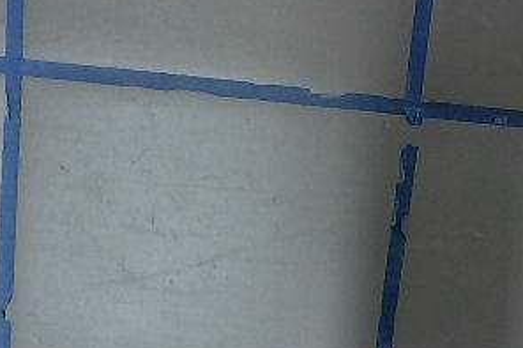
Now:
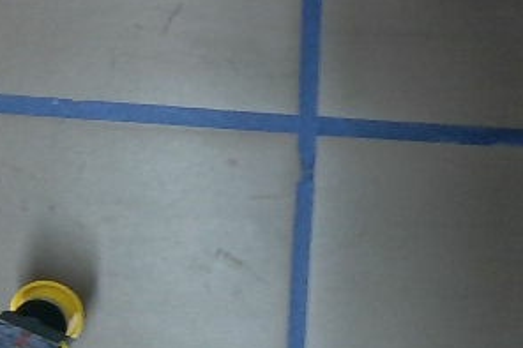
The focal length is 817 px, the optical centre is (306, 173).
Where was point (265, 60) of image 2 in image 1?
out of view
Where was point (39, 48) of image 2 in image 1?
out of view
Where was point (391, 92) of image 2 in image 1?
[84, 40]
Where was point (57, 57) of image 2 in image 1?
out of view
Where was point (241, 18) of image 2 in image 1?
out of view
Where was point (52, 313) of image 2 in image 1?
out of view
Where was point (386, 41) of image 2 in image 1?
out of view
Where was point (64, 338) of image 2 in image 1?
out of view
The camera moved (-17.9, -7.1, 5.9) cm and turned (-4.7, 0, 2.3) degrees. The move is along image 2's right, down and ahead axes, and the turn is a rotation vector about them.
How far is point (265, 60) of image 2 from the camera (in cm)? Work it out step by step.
Match in image 1: out of view, so can't triangulate
Depth by eye ≈ 41.2 cm
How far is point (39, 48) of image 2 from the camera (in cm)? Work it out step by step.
Match in image 1: out of view, so can't triangulate
Depth by eye ≈ 40.9 cm
